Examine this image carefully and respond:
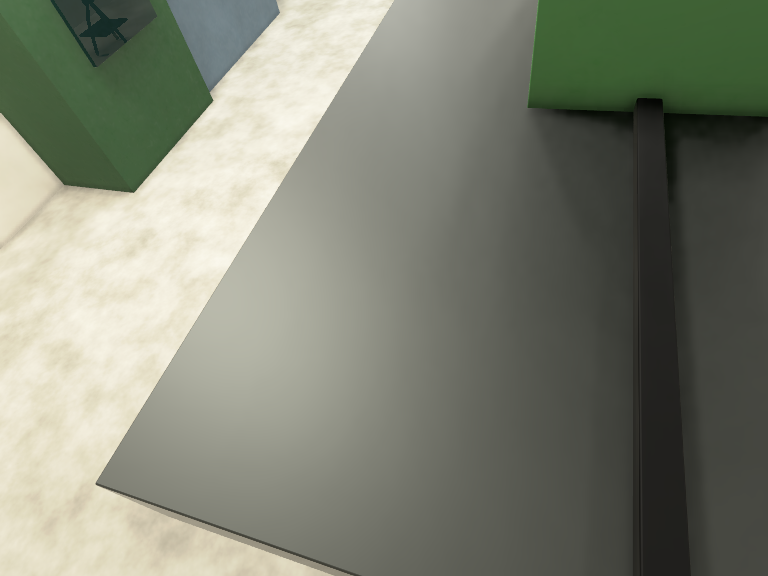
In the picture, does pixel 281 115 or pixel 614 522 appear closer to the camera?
pixel 614 522

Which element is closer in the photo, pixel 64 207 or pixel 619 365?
pixel 619 365

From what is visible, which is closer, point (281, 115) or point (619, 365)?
point (619, 365)

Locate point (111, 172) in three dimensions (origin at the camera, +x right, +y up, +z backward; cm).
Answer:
(-169.2, 71.7, -291.7)

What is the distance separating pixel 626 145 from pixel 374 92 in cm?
37.7

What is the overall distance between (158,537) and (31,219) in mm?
2364

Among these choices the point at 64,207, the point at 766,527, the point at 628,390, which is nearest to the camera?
the point at 766,527

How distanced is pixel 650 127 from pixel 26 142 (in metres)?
3.547

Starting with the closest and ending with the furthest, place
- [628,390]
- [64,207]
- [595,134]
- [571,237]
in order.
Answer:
[628,390] < [571,237] < [595,134] < [64,207]

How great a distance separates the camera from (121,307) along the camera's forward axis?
2.434 meters

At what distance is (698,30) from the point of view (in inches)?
20.70

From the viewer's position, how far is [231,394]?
45.1cm

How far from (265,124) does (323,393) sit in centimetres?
320.6

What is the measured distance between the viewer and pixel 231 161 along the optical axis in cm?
308.0

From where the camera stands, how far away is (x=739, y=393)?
1.256ft

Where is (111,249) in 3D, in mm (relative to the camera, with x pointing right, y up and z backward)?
(-1580, 223, -2723)

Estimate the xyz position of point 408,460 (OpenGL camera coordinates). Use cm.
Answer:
(2.0, -14.3, -38.9)

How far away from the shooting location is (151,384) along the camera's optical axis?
212.0 cm

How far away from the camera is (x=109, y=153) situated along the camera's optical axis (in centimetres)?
281.4

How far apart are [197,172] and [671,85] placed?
297.9 centimetres

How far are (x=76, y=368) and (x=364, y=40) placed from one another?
10.395 feet

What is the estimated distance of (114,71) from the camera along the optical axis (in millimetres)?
2764

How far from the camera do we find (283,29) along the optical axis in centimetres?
419.1
